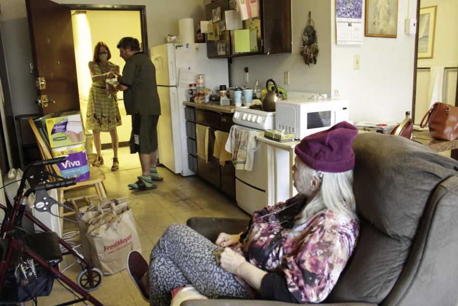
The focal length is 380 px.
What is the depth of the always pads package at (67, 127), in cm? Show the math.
Opposite edges: (47, 133), (83, 126)
True span ≈ 25.1 cm
Span in the image = √((83 - 47)² + (133 - 126)²) = 37 px
Depth = focal length × true span / span in the image = 380 × 25.1 / 37 = 257.8 cm
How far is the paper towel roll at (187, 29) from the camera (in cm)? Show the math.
Opposite edges: (186, 18), (187, 43)
True span ≈ 29.7 cm
Span in the image = √((187 - 186)² + (43 - 18)²) = 25 px
Depth = focal length × true span / span in the image = 380 × 29.7 / 25 = 451.4 cm
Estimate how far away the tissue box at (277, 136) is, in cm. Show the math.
Opposite edges: (264, 134), (294, 137)
True span ≈ 20.5 cm
Span in the image = √((294 - 264)² + (137 - 134)²) = 30 px
Depth = focal length × true span / span in the image = 380 × 20.5 / 30 = 259.7 cm
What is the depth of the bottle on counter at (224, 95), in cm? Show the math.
Opposite edges: (224, 84), (225, 106)
True span ≈ 21.2 cm
Span in the image = √((225 - 224)² + (106 - 84)²) = 22 px
Depth = focal length × true span / span in the image = 380 × 21.2 / 22 = 366.2 cm
